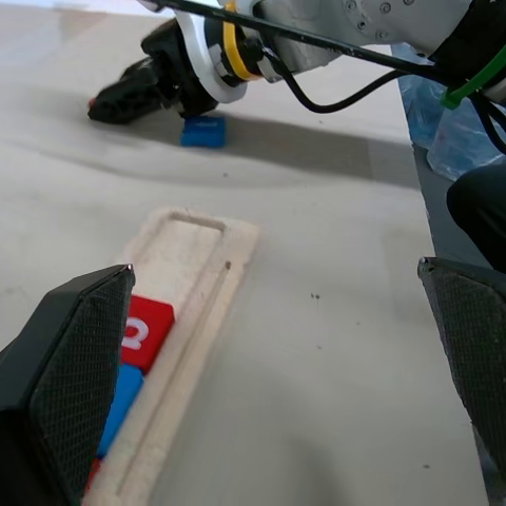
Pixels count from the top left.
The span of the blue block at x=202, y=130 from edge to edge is 3.0 cm.
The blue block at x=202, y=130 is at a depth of 29.2 cm.
